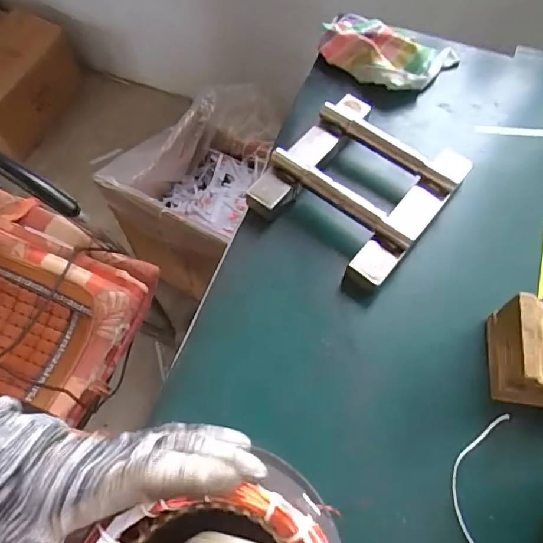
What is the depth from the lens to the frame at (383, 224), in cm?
52.7
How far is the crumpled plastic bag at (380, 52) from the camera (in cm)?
62.6
